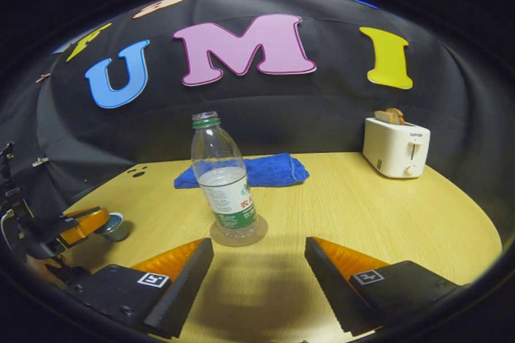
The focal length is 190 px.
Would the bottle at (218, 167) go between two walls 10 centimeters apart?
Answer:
yes
